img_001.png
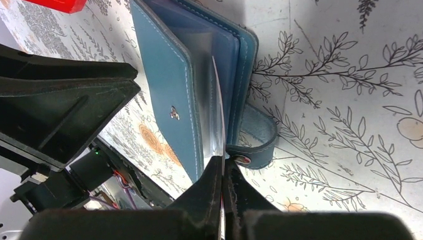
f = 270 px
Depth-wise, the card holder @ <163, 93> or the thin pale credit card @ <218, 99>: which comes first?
the thin pale credit card
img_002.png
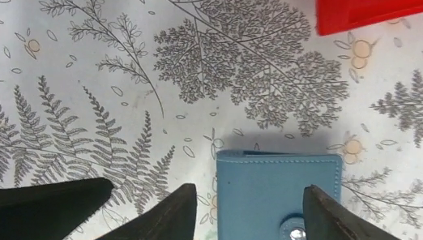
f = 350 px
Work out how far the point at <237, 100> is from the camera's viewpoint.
221 millimeters
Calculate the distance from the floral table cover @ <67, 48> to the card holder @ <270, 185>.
153 millimeters
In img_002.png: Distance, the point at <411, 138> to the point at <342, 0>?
105 millimeters
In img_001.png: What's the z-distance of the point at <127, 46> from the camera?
217 millimeters
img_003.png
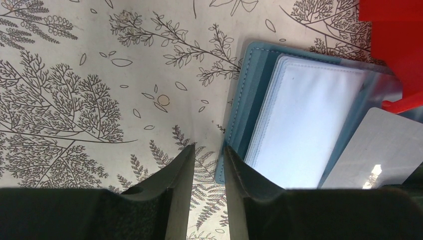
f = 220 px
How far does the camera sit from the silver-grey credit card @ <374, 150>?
137 millimeters
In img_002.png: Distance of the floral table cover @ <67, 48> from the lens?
234 millimeters
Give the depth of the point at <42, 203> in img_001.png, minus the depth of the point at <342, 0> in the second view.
278 millimeters
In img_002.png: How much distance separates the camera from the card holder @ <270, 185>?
209 millimeters
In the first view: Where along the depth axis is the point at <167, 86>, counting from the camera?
152 millimeters
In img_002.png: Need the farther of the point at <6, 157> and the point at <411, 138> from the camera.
the point at <6, 157>
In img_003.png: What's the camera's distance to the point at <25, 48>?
114 millimeters
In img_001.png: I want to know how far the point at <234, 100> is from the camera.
143 millimeters
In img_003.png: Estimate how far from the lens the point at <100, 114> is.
134 millimeters
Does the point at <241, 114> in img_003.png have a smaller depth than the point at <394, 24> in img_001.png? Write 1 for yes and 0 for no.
0
